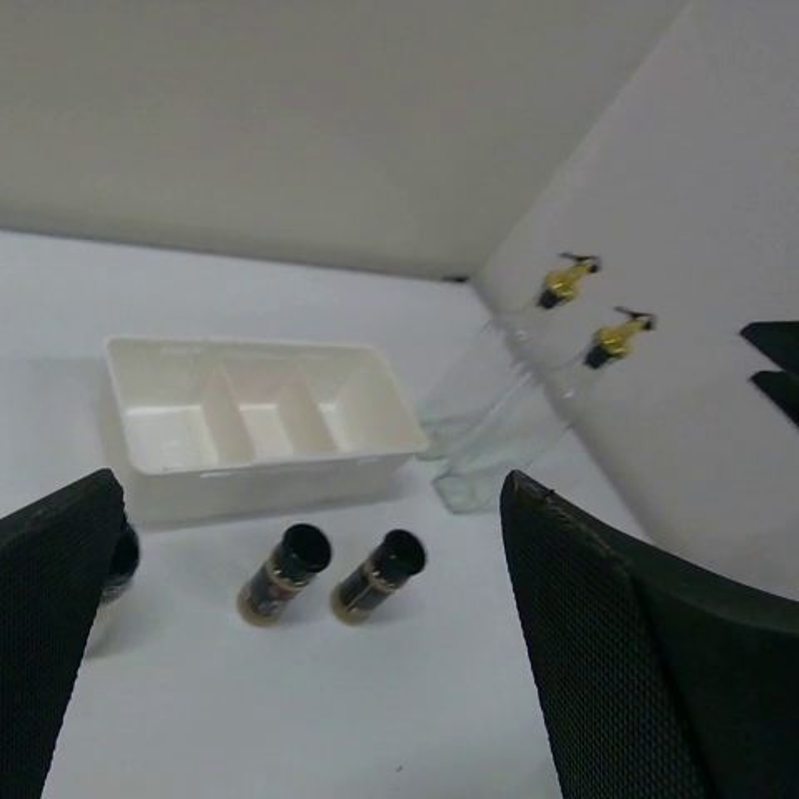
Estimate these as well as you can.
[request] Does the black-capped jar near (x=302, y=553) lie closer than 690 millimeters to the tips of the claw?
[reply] yes
